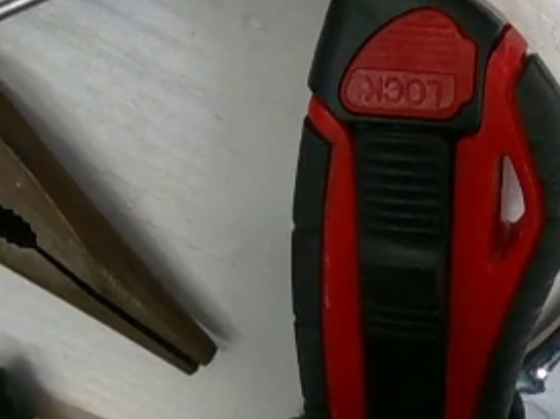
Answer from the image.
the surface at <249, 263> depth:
13.4 centimetres.
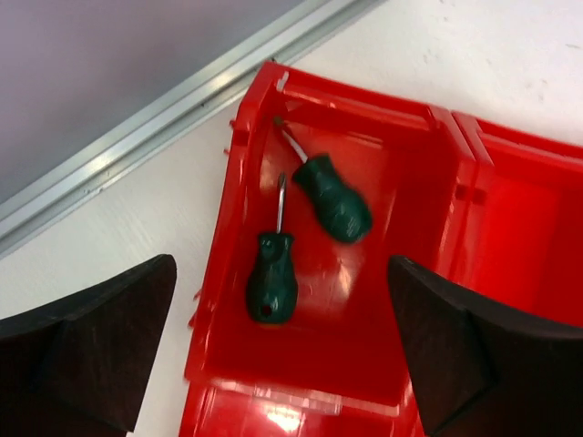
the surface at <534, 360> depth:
6.0 centimetres.
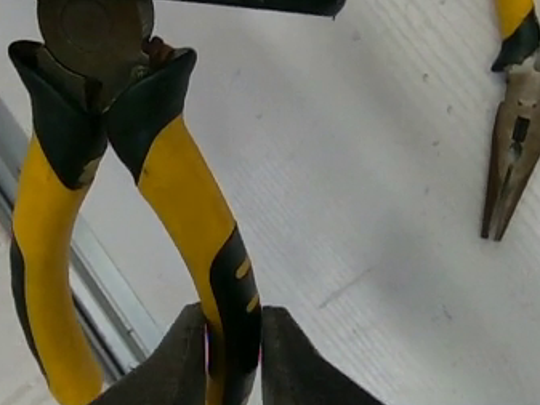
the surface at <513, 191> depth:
26.0 centimetres.
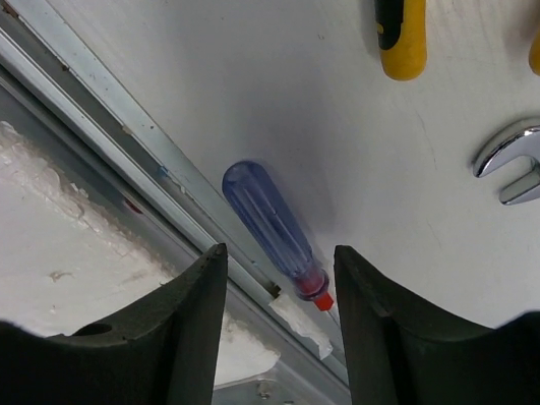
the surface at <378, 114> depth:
12.0 centimetres.
